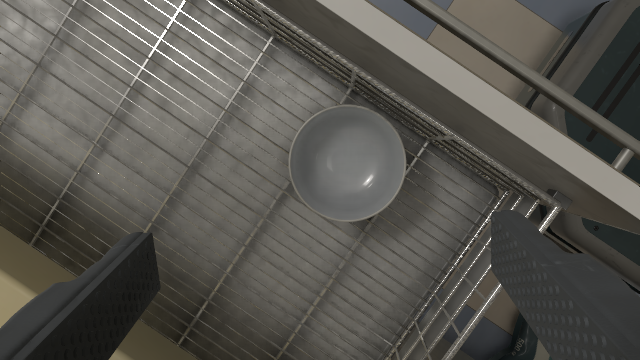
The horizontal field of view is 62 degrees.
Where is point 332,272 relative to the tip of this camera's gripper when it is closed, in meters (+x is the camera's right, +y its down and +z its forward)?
(0.014, 0.078, 0.401)

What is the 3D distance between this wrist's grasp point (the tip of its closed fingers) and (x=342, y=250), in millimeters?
403

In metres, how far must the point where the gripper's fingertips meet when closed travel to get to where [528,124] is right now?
0.202

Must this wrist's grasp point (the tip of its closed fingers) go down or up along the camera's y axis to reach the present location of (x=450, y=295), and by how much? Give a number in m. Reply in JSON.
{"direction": "down", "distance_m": 0.089}

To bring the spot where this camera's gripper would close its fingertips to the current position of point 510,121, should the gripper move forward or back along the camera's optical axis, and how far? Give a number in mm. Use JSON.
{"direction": "forward", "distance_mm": 138}

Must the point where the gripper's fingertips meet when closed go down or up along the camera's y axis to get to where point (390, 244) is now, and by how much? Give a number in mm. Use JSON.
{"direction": "down", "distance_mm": 45}

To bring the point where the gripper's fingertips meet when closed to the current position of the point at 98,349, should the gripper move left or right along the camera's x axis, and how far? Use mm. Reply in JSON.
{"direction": "left", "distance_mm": 66}

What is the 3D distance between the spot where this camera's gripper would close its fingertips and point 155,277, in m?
0.065

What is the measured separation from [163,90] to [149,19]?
0.080 metres

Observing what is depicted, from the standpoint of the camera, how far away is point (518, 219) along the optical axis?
0.614 ft

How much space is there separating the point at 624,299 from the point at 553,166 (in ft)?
0.828

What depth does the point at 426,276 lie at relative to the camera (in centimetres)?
60.3

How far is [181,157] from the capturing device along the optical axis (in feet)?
1.992

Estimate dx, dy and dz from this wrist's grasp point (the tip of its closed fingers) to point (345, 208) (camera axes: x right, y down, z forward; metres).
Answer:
(0.025, 0.001, 0.334)

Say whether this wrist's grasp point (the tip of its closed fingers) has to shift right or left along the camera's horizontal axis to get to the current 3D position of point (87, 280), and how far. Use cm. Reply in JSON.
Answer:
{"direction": "left", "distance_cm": 7.1}

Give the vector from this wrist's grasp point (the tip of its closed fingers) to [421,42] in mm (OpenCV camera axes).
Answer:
(65, -116, 137)

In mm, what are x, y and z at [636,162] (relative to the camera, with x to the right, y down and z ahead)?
(531, -29, 898)

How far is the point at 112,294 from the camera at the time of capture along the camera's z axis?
0.167m

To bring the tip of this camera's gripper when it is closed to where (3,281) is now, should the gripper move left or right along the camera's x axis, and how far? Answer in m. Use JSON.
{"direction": "left", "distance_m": 0.185}
